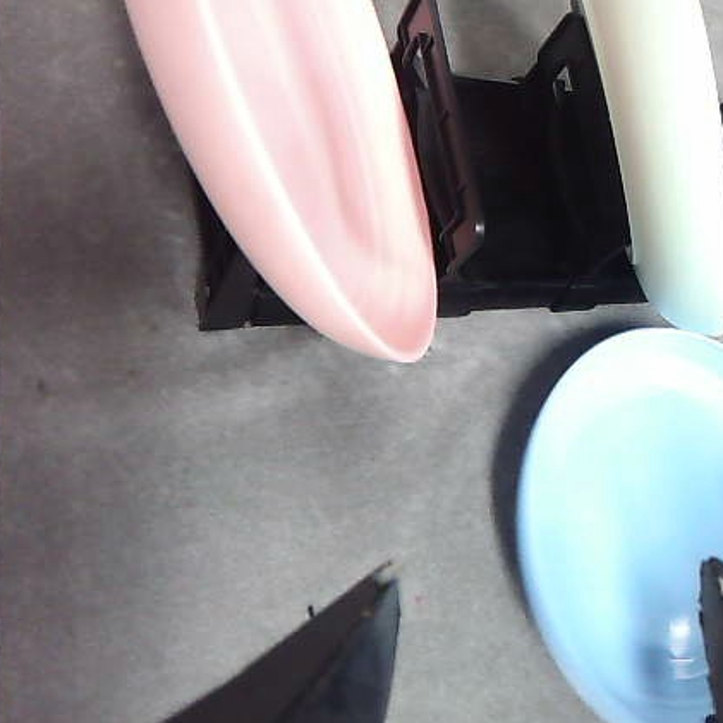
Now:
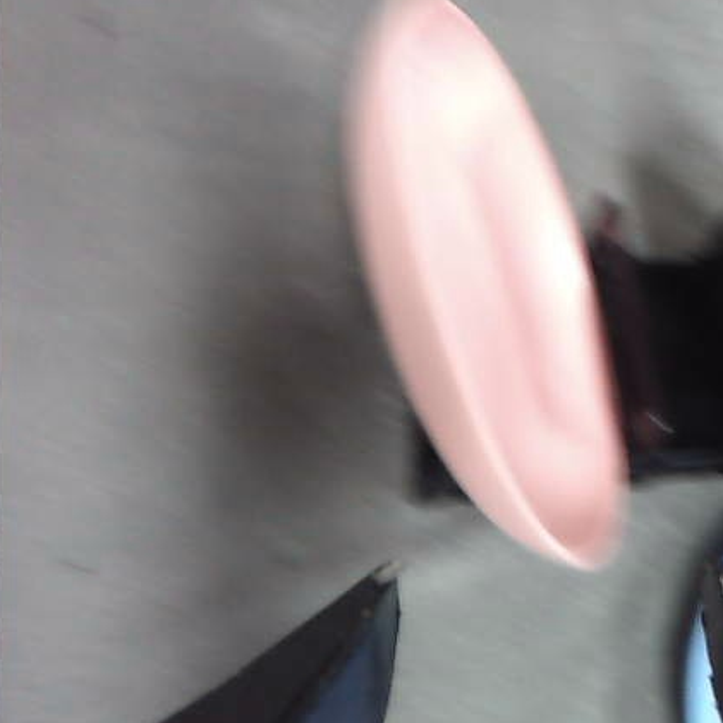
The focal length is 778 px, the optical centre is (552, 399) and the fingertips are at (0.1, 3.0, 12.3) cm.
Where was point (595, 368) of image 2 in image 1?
[408, 181]
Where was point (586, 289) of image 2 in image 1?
[394, 100]
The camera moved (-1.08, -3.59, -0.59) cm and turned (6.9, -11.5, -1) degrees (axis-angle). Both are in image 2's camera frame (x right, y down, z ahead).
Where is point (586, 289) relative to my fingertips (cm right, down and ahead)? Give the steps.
In image 1: (394, 100)
Lens distortion: small
Without the rotation = (394, 100) rotated by (-6.9, 11.5, 1) degrees = (559, 207)
Disparity in y = 207 - 289 = -82 px
Pixels from centre = 207 - 399 = -192 px
Depth = (focal length * move down - pixels from centre * move ahead) / disparity = (778 * (-3.59) - (-192) * (-0.59)) / (-82) = (-2793.02 - 113.28) / (-82) = -2906.3 / (-82) = 35.4 cm
Right of the camera = (x - centre x) * depth / focal length = (586 - 552) * 35.4 / 778 = 1.5 cm
Down from the camera = (y - centre y) * depth / focal length = (289 - 399) * 35.4 / 778 = -5.0 cm
From the fingertips = (right, down, depth) - fingertips = (1.5, -5.0, 35.4) - (0.1, 3.0, 12.3) = (1.4, -8.0, 23.1) cm
Is that point where the fingertips would close? no
